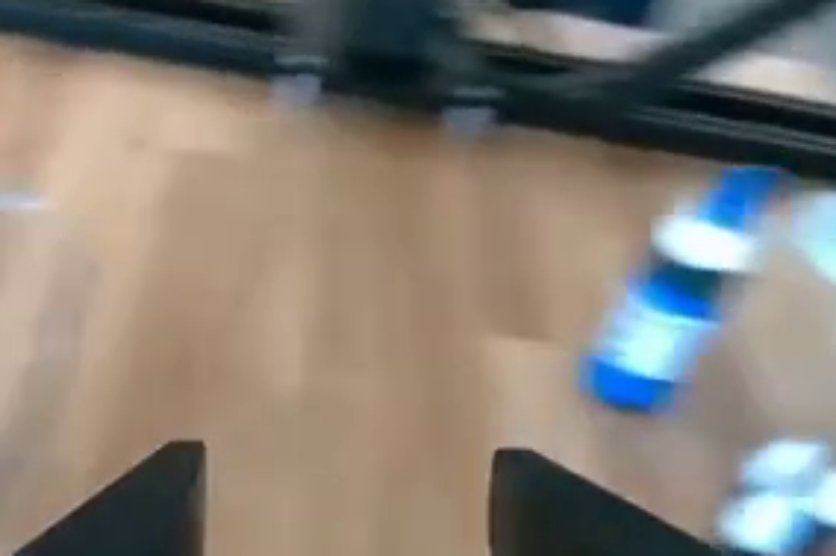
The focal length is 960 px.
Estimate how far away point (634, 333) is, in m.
0.408
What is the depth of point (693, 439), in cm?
42.3
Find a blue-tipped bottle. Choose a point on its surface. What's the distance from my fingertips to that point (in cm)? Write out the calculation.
Where the fingertips would meet: pixel (368, 495), depth ≈ 11.0 cm
Blue-tipped bottle: pixel (663, 325), depth ≈ 39.5 cm
Ahead = object depth - fingertip depth = 39.5 - 11.0 = 28.5 cm
Right of the fingertips ≈ 14.9 cm
Down from the fingertips ≈ -2.1 cm
Total distance = √(ahead² + right² + down²) = √(28.5² + 14.9² + (-2.1)²) = 32.2 cm
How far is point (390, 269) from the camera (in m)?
0.475
